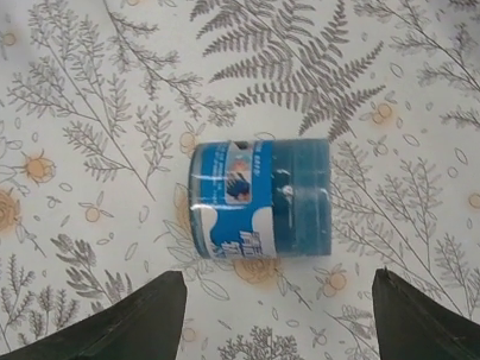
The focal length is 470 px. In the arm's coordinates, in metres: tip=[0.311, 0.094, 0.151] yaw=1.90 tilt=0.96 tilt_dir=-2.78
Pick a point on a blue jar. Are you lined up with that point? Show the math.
Blue jar: pixel (259, 193)
Where the gripper would land, going straight down: (291, 273)
Error right in the picture ~ -0.013 m
Error up in the picture ~ 0.039 m
Picture right, in the arm's axes = (cos(yaw), sin(yaw)) = (cos(1.90), sin(1.90)) = (-0.323, 0.946)
Picture up, in the arm's axes = (-sin(yaw), cos(yaw)) = (-0.946, -0.323)
Move = error right * picture right + error up * picture up = -0.013 * (-0.323, 0.946) + 0.039 * (-0.946, -0.323) = (-0.033, -0.025) m
New position = tip + move = (0.311, 0.094) + (-0.033, -0.025) = (0.278, 0.069) m
Length of the move = sqrt((-0.033)**2 + (-0.025)**2) = 0.041 m
Lined up (within 0.02 m)? 0.041 >= 0.02, so no
